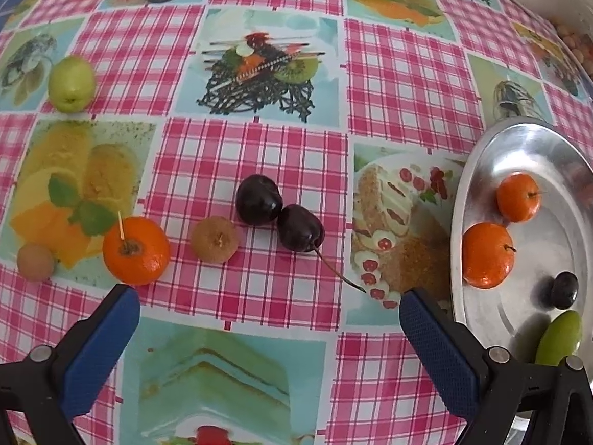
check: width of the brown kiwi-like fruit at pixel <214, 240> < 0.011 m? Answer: no
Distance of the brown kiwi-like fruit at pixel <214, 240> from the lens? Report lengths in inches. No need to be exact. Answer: 6 in
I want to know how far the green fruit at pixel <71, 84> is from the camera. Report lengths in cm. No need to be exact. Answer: 18 cm
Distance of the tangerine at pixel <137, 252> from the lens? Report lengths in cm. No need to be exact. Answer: 14 cm
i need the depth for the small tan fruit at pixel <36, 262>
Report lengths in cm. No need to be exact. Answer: 15 cm
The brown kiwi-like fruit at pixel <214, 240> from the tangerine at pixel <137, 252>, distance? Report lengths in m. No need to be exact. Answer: 0.04 m
